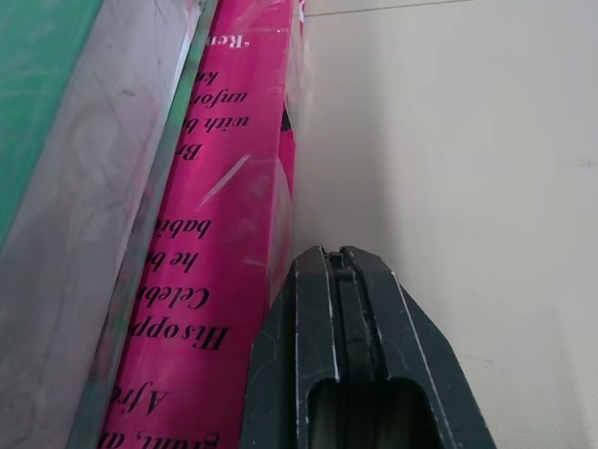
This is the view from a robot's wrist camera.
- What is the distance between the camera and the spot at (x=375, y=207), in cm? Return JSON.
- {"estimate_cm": 12.7}
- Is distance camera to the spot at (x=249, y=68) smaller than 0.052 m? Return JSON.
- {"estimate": false}
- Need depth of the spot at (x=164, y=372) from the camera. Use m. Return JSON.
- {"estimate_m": 0.083}
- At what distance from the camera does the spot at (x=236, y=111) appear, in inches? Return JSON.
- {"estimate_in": 4.3}
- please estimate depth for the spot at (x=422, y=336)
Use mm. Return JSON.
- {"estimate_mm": 63}
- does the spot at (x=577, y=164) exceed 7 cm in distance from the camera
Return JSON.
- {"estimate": true}
